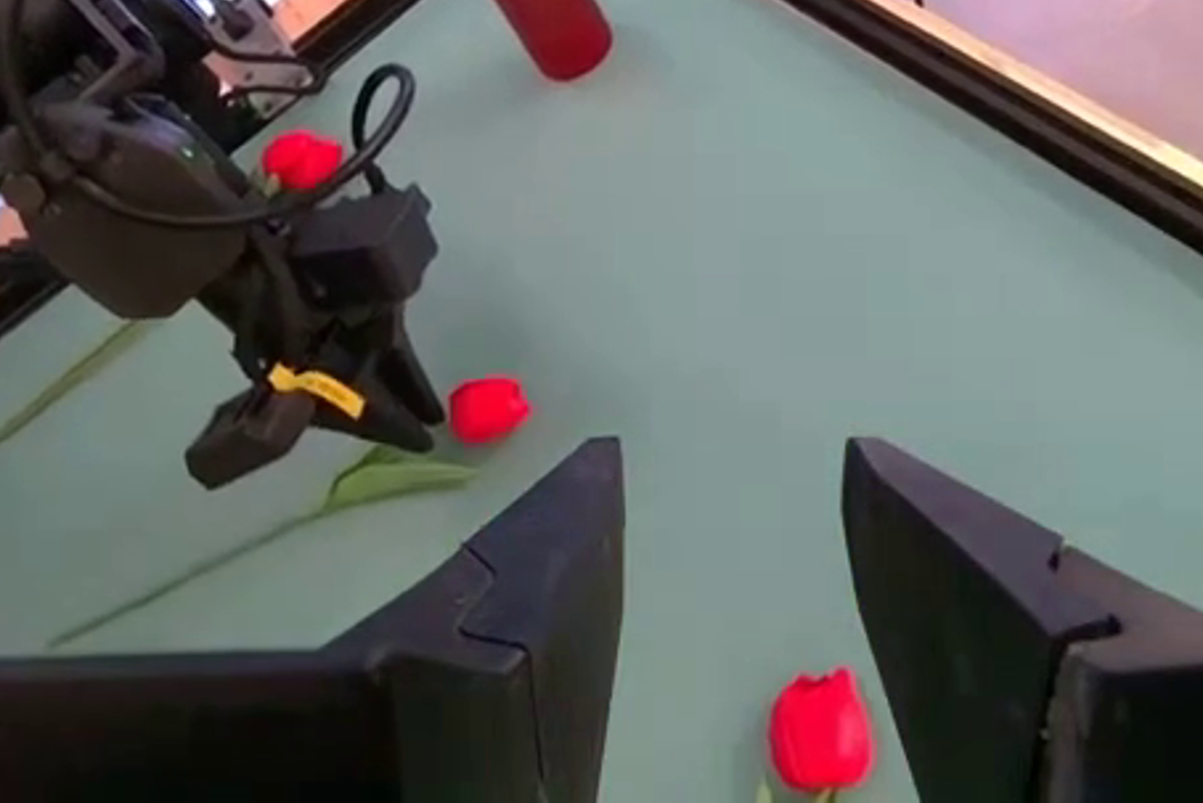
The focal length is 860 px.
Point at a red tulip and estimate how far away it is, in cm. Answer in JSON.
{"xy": [822, 724], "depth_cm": 34.2}
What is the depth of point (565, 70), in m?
0.606
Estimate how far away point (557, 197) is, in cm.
56.2
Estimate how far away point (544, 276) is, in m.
0.533
